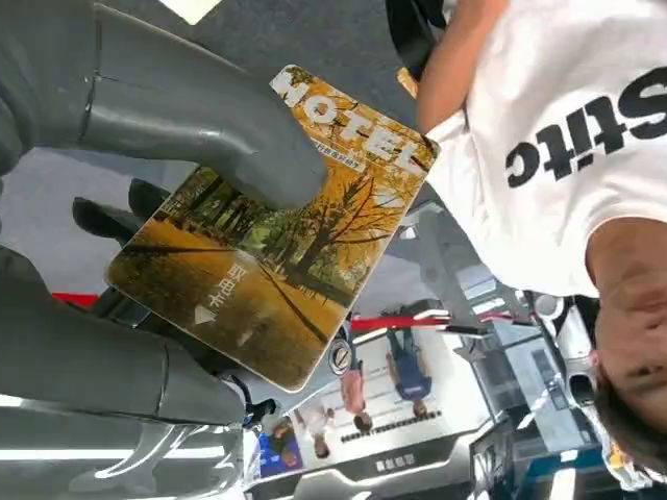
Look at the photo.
The distance from the camera to pixel (460, 110) is 753 mm.
The distance from the camera to pixel (655, 119) is 578 mm.
The distance from the camera to pixel (620, 192) is 588 mm.
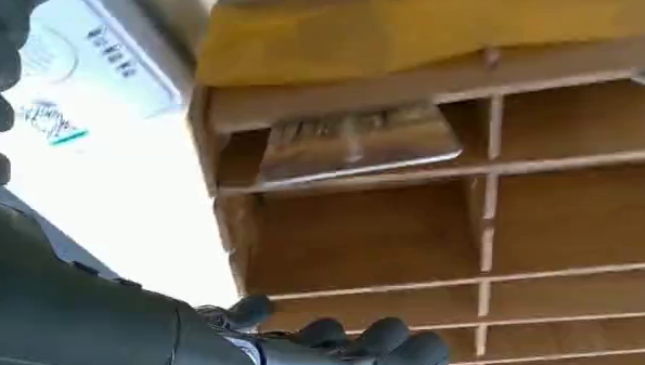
The distance from the camera to pixel (307, 144) is 144 mm.
The distance from the camera to pixel (246, 179) is 175 mm.
The distance from the camera to pixel (423, 318) is 203 mm.
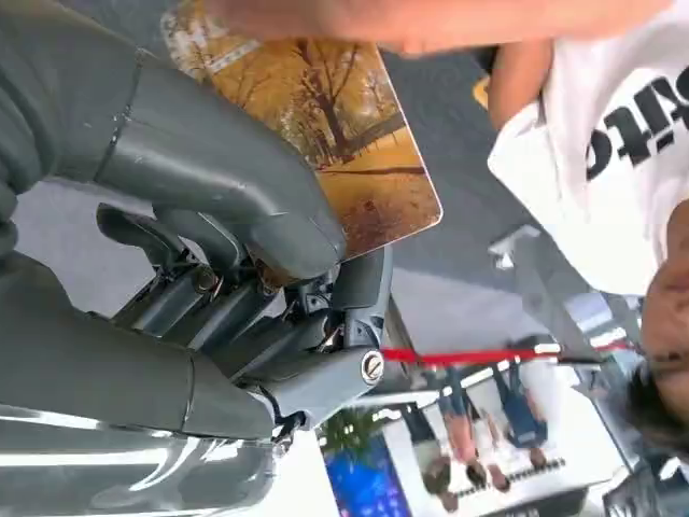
The distance from the camera to pixel (577, 64) is 647 mm.
The distance from the camera to pixel (547, 61) is 670 mm.
The distance from the camera to pixel (537, 111) is 722 mm.
